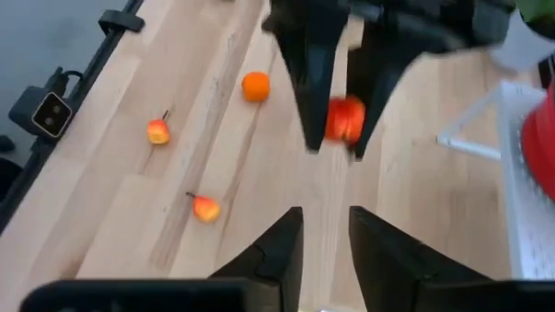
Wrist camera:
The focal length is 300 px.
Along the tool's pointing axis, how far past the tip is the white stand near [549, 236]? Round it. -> 5in.
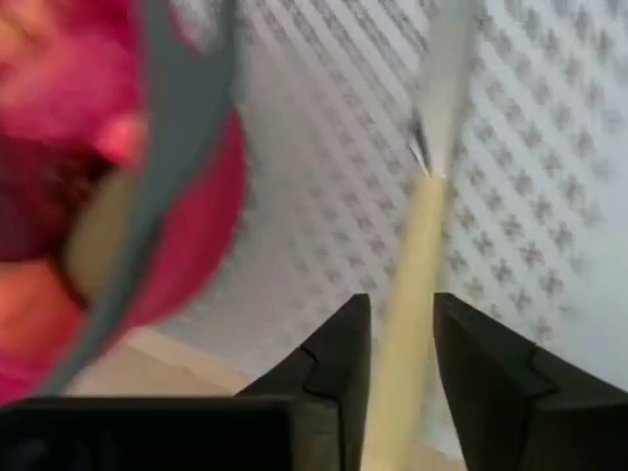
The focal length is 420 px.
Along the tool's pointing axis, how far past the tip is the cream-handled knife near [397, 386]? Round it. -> 1in.
